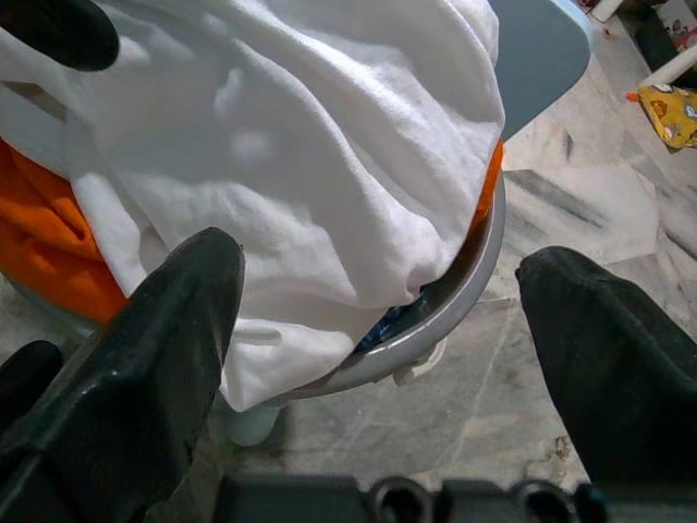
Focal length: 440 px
The surface at column 622, row 432 or the surface at column 335, row 357: which one is farther away from the camera?
Answer:
The surface at column 335, row 357.
Let me know the depth of the surface at column 329, row 236. (in m)
Answer:
Around 0.197 m.
What's the z-distance of the surface at column 301, row 151 from the camera, in m?
Answer:
Around 0.180 m.
What depth does the camera see the surface at column 151, row 162 at, in m?
Answer:
Around 0.188 m.
What's the camera depth reading for the surface at column 389, row 278, in m?
Answer:
Around 0.194 m.
Need depth of the surface at column 198, row 142 from the camera. (in m)
Answer:
Around 0.185 m.
